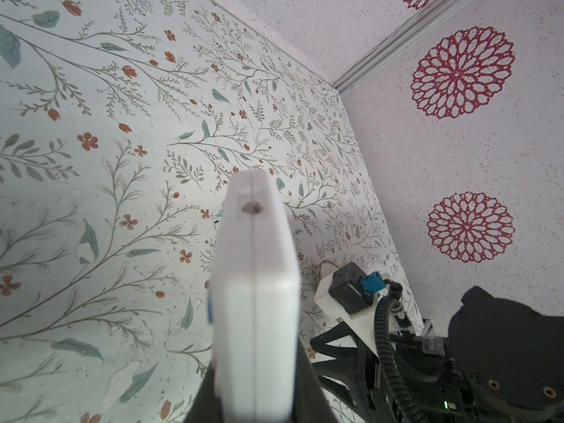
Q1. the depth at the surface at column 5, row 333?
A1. 13.7 centimeters

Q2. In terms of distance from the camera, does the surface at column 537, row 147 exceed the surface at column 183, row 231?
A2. yes

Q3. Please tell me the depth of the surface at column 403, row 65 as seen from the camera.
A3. 74.8 centimeters

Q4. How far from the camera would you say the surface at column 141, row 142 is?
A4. 24.5 centimeters

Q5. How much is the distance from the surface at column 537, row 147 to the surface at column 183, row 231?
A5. 76.3 centimeters

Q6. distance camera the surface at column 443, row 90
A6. 68.9 centimeters

